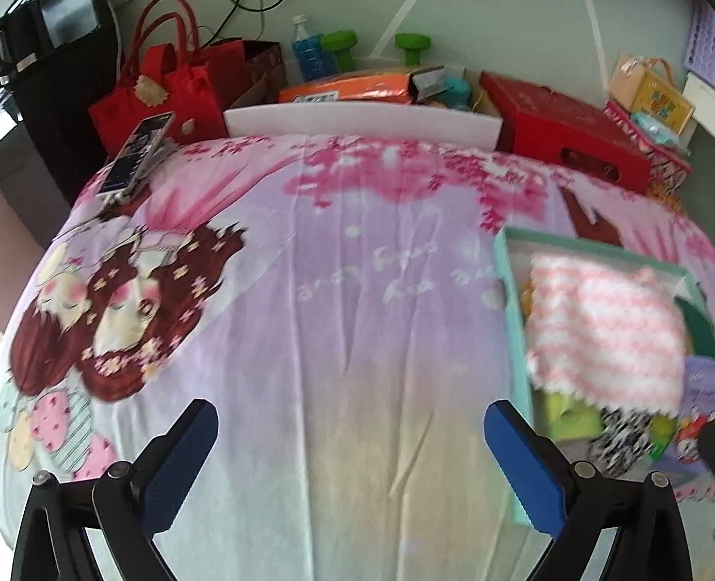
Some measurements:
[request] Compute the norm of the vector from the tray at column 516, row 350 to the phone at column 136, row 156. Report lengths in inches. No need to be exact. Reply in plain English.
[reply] The vector from the tray at column 516, row 350 to the phone at column 136, row 156 has a length of 20 inches.
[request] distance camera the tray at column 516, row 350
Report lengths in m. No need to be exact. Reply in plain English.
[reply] Looking through the camera, the tray at column 516, row 350 is about 0.20 metres away.
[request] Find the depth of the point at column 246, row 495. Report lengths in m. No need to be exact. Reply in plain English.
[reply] The point at column 246, row 495 has a depth from the camera of 0.16 metres.
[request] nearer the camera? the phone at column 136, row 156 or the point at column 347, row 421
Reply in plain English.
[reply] Between the phone at column 136, row 156 and the point at column 347, row 421, the one that comes first in depth is the point at column 347, row 421.
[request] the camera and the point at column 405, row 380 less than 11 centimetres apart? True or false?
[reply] False
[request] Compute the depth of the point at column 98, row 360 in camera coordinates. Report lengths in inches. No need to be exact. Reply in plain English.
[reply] Relative to the camera, the point at column 98, row 360 sits at a depth of 8 inches.
